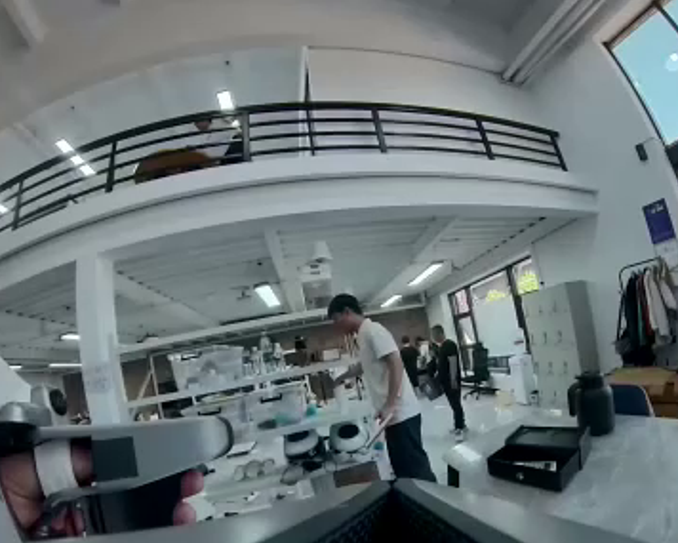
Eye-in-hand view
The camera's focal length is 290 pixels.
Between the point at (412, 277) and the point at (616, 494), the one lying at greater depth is the point at (412, 277).
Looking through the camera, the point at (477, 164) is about 2.52 m away.
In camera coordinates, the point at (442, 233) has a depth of 3.33 m.
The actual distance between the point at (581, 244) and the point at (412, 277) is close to 2.69 m.
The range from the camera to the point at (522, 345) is 3.84 m.
